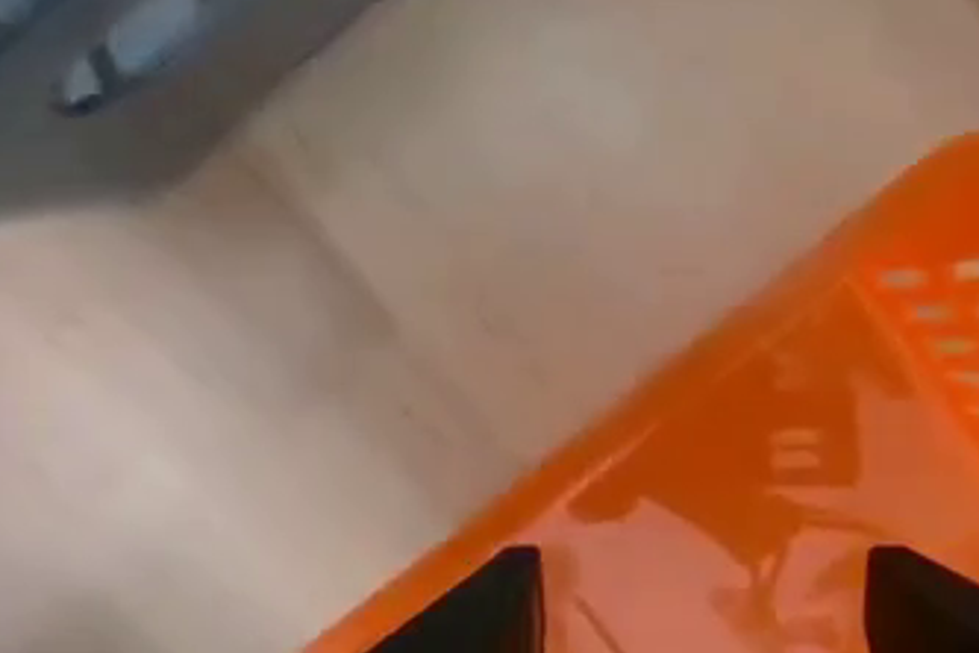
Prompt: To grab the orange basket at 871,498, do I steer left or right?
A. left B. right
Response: B.

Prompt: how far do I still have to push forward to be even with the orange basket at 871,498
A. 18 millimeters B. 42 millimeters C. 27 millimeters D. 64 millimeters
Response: D.

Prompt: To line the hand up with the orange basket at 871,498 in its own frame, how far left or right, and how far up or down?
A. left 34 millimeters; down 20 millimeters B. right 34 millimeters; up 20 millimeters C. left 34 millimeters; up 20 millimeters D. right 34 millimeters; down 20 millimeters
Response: D.

